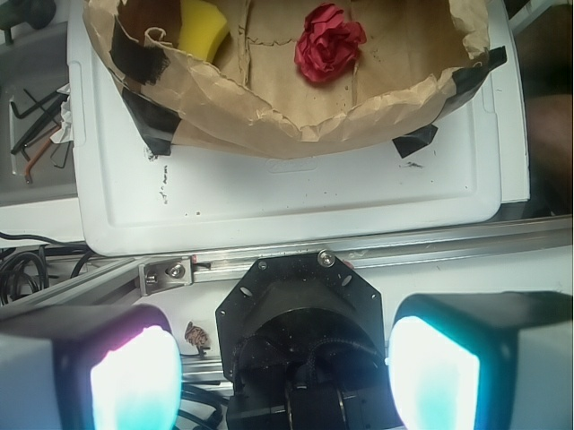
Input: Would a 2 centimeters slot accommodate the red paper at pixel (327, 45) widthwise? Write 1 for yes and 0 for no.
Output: 0
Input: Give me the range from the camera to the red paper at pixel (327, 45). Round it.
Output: roughly 25 centimeters
